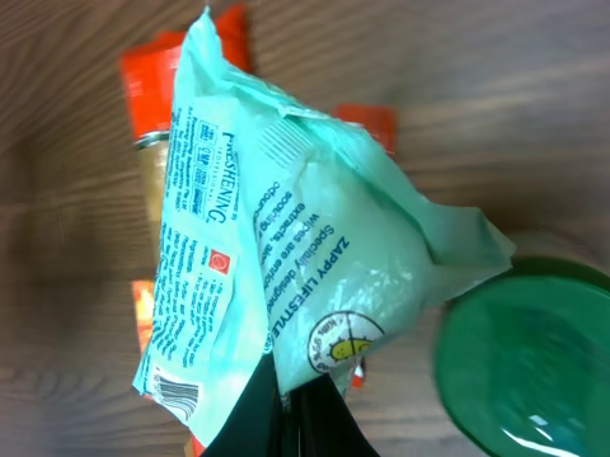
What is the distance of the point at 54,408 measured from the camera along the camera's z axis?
0.389 metres

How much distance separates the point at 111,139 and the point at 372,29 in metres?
0.202

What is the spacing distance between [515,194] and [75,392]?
0.390 m

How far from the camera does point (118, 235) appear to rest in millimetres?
311

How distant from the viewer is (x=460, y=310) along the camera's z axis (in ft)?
0.406

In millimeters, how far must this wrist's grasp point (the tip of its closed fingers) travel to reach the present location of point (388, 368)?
155

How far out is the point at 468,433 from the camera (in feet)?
0.423

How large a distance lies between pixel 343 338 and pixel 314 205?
0.081 ft

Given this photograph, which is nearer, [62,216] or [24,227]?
[62,216]

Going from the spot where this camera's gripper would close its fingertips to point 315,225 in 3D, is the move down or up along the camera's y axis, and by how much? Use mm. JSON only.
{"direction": "up", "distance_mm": 35}

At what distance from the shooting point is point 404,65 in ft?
0.673

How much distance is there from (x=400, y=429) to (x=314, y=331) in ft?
0.647

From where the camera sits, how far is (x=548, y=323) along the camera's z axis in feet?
0.374

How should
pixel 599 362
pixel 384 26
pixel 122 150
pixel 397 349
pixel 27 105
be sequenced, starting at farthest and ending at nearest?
1. pixel 27 105
2. pixel 122 150
3. pixel 397 349
4. pixel 384 26
5. pixel 599 362

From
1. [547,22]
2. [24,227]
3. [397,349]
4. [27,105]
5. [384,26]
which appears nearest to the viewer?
[547,22]

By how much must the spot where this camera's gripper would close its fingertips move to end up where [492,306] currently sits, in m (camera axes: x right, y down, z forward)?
(0.056, -0.012, 0.024)

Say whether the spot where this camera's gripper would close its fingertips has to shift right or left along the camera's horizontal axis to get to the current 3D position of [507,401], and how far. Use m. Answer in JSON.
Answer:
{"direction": "right", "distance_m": 0.061}

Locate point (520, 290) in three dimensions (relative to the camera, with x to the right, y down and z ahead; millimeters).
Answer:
(60, 17, 115)

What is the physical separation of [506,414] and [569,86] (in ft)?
0.459

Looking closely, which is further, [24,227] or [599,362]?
[24,227]

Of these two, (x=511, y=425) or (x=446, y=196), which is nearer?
(x=511, y=425)

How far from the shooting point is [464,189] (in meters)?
0.202

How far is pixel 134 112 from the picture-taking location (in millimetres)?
240

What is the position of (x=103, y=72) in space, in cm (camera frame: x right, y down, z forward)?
(-14.5, -11.2, 29.2)

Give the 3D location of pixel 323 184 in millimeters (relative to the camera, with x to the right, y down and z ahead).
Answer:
(3, -8, 72)

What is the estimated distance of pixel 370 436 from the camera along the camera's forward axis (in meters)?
0.246

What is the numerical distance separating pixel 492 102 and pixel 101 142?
265mm
